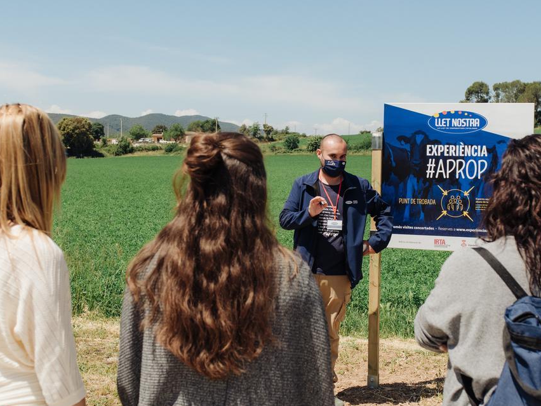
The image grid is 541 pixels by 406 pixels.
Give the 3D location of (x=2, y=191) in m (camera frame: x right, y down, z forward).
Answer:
(-0.87, -0.04, 1.89)

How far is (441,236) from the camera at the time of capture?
517cm

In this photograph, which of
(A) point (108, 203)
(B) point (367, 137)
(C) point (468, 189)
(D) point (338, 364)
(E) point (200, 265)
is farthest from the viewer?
(B) point (367, 137)

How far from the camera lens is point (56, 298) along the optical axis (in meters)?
1.85

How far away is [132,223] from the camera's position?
19.1 metres

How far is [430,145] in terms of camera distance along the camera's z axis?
5117 mm

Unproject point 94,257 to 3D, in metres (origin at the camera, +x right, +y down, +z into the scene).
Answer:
(-3.53, 1.09, 11.66)

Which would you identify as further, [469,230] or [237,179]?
[469,230]

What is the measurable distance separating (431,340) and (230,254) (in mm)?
922

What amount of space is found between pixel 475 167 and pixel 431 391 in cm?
214

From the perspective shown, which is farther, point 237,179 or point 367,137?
point 367,137

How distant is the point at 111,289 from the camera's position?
28.3 feet

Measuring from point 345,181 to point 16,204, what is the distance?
3.28 metres

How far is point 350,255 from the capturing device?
470cm

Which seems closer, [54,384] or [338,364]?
[54,384]

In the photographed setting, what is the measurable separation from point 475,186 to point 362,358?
2.33 metres

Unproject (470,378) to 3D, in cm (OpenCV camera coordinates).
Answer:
(74, 65, 209)

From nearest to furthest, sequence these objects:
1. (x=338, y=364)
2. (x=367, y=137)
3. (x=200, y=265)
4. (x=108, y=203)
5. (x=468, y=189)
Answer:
(x=200, y=265)
(x=468, y=189)
(x=338, y=364)
(x=108, y=203)
(x=367, y=137)

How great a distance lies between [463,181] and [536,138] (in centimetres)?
300

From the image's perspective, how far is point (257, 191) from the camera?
188 centimetres

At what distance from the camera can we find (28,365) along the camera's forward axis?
1.91 m

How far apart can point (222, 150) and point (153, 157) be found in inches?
3084

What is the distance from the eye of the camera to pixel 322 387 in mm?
1951
